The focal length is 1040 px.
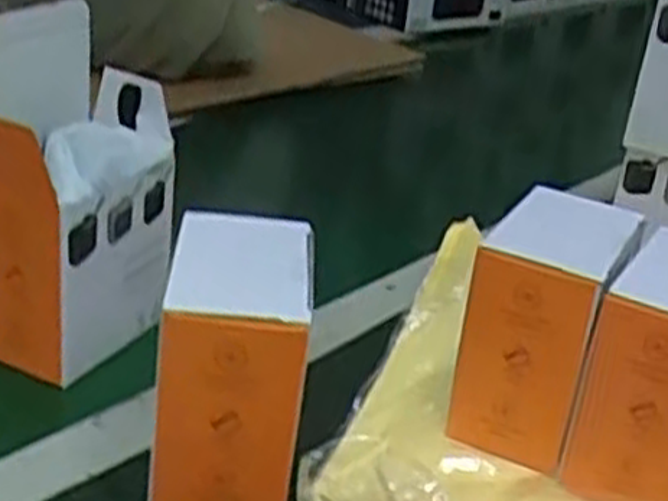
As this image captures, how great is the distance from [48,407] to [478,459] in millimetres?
240

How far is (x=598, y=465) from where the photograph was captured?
487 mm

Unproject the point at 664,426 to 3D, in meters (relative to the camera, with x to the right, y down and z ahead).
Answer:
(0.150, 0.080, 0.467)

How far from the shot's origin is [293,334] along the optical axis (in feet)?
1.416

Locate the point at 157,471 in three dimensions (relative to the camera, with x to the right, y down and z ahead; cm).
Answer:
(-7.8, 9.8, 46.5)

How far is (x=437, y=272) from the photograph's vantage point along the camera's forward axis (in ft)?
2.156

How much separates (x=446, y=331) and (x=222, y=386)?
0.190 meters

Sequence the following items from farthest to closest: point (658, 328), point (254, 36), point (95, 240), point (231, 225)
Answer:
point (254, 36) → point (95, 240) → point (231, 225) → point (658, 328)

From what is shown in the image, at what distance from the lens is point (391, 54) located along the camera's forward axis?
122.0 cm

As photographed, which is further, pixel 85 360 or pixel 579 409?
pixel 85 360

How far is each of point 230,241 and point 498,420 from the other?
0.160m

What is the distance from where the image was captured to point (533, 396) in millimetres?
503

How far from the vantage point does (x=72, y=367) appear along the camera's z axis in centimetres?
56.8

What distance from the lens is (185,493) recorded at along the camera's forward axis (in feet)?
1.534

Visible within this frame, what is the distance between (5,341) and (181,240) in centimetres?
13.8

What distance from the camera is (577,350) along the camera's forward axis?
48.3 cm

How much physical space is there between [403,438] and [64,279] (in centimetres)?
19.3

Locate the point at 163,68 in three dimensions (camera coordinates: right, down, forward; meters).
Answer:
(-0.148, -0.158, 0.919)

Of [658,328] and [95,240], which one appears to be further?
[95,240]

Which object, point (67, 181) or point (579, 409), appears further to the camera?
point (67, 181)

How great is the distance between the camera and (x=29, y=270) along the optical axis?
1.798 feet

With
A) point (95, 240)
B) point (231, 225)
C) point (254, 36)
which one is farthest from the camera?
point (254, 36)

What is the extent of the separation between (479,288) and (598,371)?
68 millimetres
